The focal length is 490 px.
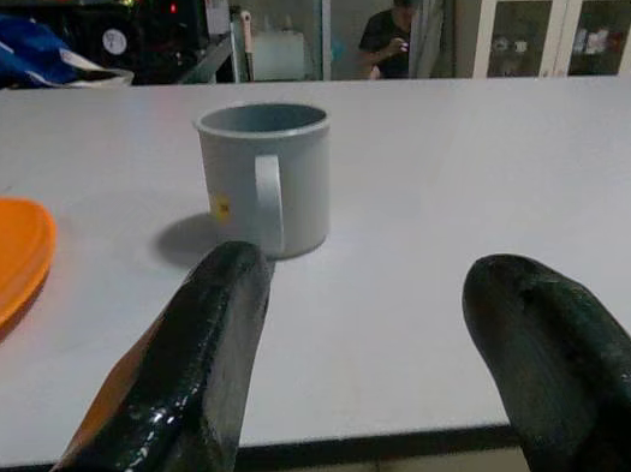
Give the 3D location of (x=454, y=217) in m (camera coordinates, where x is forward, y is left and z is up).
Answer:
(0.353, -0.103, 0.013)

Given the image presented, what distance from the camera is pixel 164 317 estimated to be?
0.234ft

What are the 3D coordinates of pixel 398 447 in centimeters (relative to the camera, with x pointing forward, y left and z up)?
(19.1, -3.3, -8.4)

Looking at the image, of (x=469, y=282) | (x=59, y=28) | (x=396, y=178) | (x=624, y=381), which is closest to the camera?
(x=624, y=381)

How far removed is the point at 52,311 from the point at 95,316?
26 millimetres

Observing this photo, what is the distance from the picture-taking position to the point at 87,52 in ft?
3.490

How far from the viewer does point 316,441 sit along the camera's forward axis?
190 mm

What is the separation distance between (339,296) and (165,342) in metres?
0.209

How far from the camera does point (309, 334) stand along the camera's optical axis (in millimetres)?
244

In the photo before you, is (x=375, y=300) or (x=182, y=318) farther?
(x=375, y=300)

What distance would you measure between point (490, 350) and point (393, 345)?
0.147 m

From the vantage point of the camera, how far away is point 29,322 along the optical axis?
25.7 centimetres

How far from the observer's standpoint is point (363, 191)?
399 mm

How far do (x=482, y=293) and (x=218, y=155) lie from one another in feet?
0.679

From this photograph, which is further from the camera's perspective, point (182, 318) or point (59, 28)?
point (59, 28)

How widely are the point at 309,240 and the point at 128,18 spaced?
0.972 metres

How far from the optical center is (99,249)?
1.059ft

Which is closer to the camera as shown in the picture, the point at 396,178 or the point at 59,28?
the point at 396,178

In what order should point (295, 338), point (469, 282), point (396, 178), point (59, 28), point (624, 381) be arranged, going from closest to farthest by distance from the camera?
point (624, 381)
point (469, 282)
point (295, 338)
point (396, 178)
point (59, 28)

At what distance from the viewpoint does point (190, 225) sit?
0.349 metres

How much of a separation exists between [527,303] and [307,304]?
0.640 ft

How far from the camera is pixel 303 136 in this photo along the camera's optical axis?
0.270m

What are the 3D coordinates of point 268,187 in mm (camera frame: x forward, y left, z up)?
(269, 25, 27)
